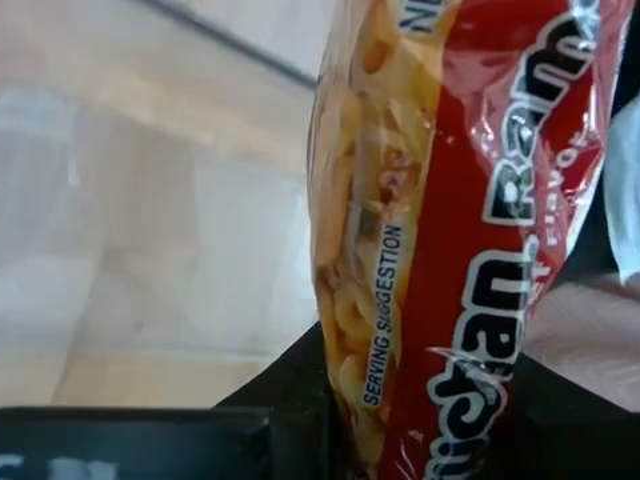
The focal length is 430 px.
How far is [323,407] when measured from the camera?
0.06 m

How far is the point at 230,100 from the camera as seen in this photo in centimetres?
25.1

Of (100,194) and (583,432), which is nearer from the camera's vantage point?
(583,432)

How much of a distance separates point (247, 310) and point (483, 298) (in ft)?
0.77

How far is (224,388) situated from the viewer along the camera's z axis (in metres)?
0.28

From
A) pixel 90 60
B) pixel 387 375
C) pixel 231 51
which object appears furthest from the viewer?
pixel 231 51

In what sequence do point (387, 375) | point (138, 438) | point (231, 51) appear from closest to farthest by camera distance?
point (138, 438) → point (387, 375) → point (231, 51)

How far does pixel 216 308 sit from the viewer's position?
267 millimetres

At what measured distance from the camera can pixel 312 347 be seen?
79 millimetres

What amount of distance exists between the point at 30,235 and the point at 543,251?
0.23m

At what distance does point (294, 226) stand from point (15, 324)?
156 mm

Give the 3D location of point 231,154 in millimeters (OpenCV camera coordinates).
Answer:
(-51, -50, 256)

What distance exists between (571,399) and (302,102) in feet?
0.81

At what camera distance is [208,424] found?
0.04m

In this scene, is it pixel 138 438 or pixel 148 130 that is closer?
pixel 138 438

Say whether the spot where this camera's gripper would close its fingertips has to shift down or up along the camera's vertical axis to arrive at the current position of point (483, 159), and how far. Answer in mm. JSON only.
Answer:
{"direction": "up", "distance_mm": 30}

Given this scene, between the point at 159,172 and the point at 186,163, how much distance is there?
0.050 ft

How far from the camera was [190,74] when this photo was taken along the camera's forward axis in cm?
23.7

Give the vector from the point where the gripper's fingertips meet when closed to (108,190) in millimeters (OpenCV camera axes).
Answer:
(-124, -45, 116)

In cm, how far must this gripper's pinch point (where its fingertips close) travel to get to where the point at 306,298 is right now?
19.5

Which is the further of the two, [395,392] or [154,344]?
[154,344]

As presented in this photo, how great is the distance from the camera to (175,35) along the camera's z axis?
0.755ft

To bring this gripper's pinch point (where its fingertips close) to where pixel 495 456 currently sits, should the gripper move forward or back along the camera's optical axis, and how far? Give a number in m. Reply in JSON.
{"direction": "back", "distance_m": 0.045}

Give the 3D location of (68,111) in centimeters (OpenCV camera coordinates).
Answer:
(-11.8, -6.1, 21.0)

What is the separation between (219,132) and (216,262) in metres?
0.07

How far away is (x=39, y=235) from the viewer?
0.21 m

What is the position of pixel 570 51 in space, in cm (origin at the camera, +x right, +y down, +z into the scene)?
(3.0, -2.3, 5.0)
